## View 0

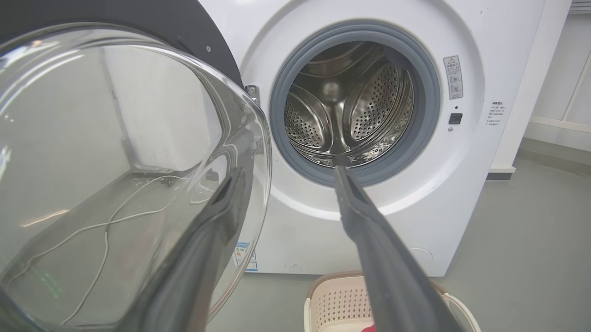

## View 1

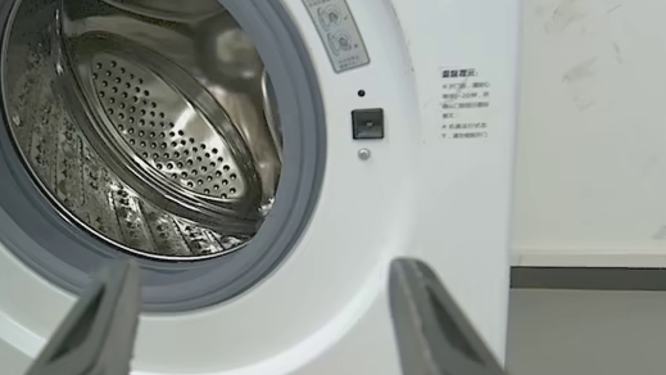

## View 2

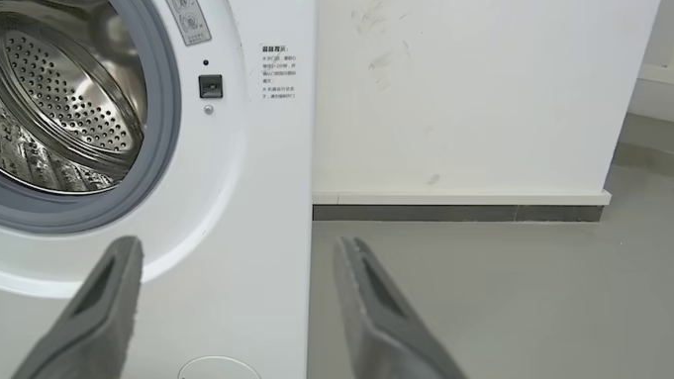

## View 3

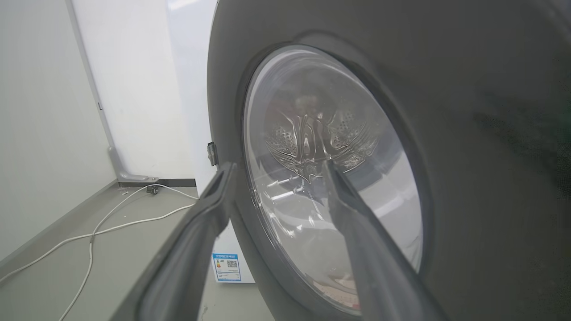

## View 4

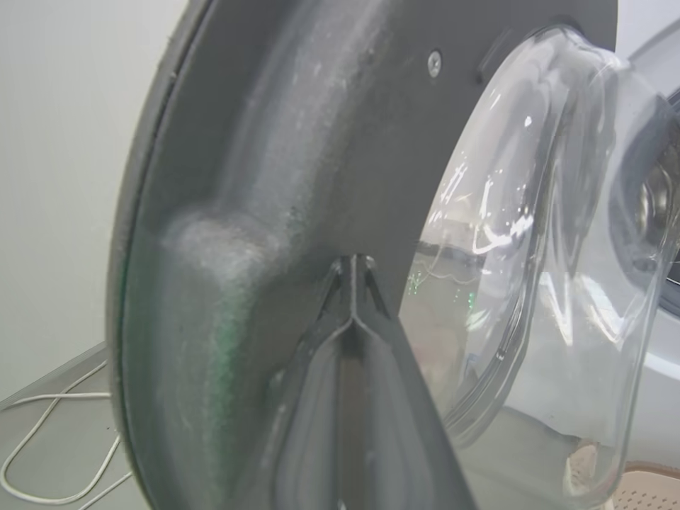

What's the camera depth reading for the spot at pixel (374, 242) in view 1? It's about 0.498 meters away.
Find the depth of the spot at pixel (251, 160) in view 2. I'd say 0.477 meters.
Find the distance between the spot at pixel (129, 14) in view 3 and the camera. It's roughly 0.864 meters from the lens.
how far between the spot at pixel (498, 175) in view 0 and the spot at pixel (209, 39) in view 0 roughly 1.448 meters
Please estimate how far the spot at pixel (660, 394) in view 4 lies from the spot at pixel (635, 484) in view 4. Roughly 0.130 meters in a straight line.
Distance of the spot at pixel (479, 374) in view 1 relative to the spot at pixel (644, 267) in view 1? I'd say 1.115 meters.
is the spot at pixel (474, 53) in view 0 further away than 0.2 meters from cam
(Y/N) Y
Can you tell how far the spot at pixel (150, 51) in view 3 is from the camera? The depth is 0.919 meters.
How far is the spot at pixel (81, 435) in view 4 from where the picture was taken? Estimated at 0.698 meters.
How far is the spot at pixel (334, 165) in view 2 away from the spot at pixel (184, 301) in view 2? That's roughly 0.632 meters.
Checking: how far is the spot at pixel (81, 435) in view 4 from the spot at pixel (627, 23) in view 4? Around 1.072 meters, point to point.
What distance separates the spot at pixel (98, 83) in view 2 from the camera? The spot at pixel (98, 83) in view 2 sits about 0.811 meters away.
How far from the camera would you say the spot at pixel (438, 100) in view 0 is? That's 0.438 meters.
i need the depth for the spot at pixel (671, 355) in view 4 0.448 meters from the camera.
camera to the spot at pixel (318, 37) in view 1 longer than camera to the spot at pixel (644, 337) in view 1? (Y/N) N
